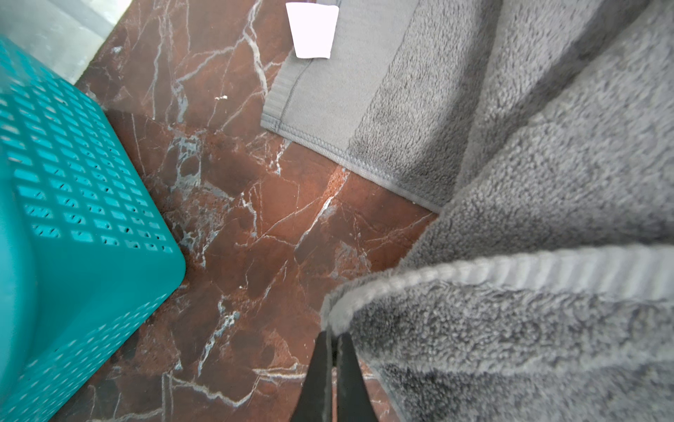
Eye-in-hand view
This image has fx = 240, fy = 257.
**Check: the surface at (534,138) nearer than 5 centimetres to camera?**
nope

**Does the camera see the surface at (108,226) from a shorter distance than the surface at (348,53)?**
yep

**Please tell me the depth of the surface at (269,236) as seen from the camera. A rough figure will do. Spell it out.**
seventeen centimetres

**Distance of the surface at (211,218) from the lens? A rough figure will do. Spell it out.**
nineteen centimetres

**Check: the surface at (178,345) nearer than 39 centimetres to camera?**
yep

**I want to know how far the surface at (178,345) is from the surface at (108,226). A rough figure will do. Spell it out.**
ten centimetres

